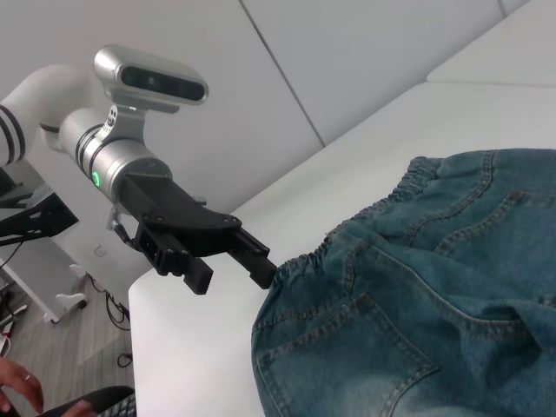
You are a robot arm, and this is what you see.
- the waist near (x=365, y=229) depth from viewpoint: 52.5 cm
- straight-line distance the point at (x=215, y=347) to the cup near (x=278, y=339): not in frame
